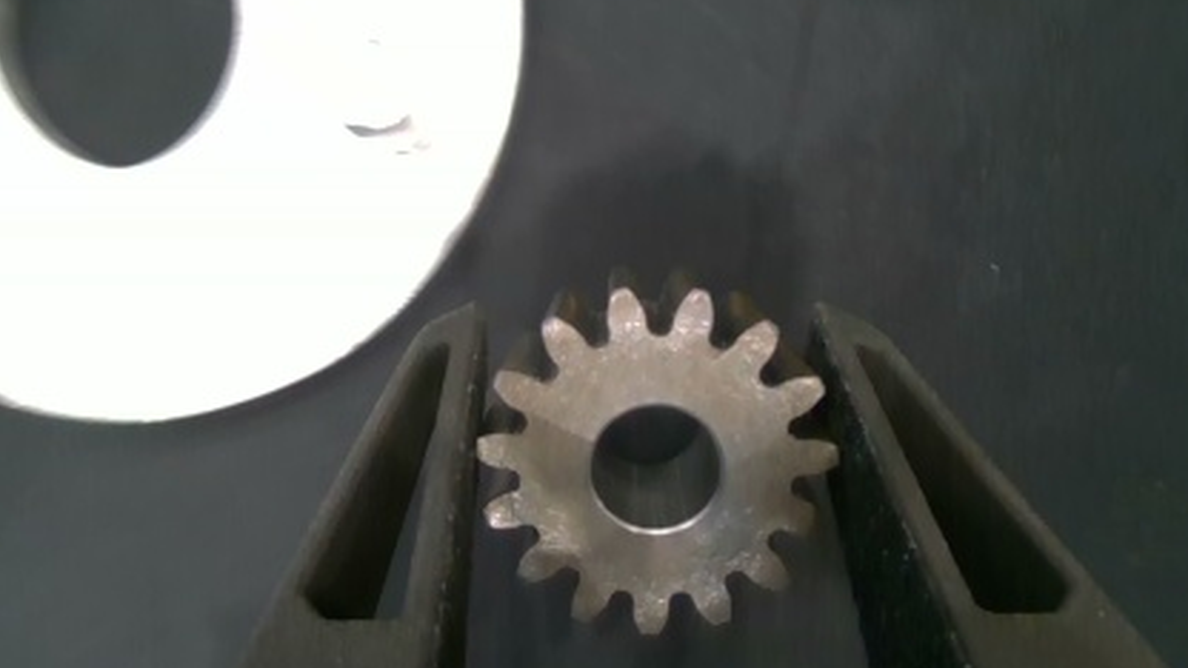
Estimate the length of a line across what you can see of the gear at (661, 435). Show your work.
Physical size ≈ 3.6 cm
Edges: (621, 590), (699, 289)
Size in pixels = √((699 − 621)² + (590 − 289)²) = 311 px
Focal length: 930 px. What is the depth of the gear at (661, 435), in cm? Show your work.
Depth = focal length × physical size / size in pixels = 930 × 3.6 / 311 = 10.8 cm
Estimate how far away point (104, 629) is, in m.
0.18
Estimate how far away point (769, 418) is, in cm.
10.4
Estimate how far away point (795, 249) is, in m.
0.16
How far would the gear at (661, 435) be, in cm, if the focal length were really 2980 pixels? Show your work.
Depth = focal length × physical size / size in pixels = 2980 × 3.6 / 311 = 34.5 cm
